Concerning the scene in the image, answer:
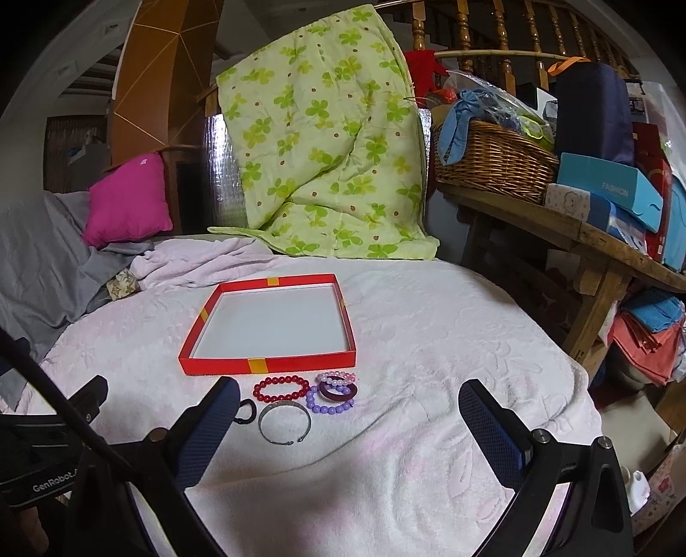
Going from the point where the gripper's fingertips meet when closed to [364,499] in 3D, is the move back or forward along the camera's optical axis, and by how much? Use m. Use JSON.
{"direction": "forward", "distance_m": 0.072}

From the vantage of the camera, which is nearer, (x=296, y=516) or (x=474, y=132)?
(x=296, y=516)

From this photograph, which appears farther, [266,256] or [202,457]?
[266,256]

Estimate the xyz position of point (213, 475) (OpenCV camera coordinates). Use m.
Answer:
(-0.141, 0.183, 0.206)

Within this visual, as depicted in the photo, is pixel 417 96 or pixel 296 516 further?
pixel 417 96

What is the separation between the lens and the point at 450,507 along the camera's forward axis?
0.188m

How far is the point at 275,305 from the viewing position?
0.509 meters

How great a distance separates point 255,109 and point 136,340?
97.4 centimetres

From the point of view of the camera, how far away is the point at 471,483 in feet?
0.679

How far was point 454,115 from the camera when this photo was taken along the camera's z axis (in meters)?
0.579

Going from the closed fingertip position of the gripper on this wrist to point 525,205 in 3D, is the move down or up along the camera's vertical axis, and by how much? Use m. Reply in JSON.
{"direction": "up", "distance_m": 0.257}

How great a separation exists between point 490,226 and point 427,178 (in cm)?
36.0

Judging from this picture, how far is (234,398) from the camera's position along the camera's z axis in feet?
0.323

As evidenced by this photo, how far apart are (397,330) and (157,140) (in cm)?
113.9

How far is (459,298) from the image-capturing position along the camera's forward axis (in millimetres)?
575

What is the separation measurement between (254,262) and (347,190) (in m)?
0.474

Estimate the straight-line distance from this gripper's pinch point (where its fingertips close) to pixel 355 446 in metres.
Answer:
0.172

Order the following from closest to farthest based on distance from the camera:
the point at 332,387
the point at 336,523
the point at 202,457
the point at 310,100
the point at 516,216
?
1. the point at 202,457
2. the point at 336,523
3. the point at 332,387
4. the point at 516,216
5. the point at 310,100

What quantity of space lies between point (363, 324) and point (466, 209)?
0.897 meters

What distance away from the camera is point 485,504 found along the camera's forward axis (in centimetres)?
18.2

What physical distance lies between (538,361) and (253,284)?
597 mm

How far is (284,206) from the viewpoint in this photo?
0.972m

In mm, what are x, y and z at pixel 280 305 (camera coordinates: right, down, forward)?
(-133, 6, 509)

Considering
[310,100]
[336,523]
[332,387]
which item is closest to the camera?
[336,523]

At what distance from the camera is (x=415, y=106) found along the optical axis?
2.650 feet

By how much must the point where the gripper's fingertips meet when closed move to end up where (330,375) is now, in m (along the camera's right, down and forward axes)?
(-0.024, 0.060, 0.212)

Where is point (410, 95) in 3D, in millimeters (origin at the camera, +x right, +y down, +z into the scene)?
(253, -830, 795)
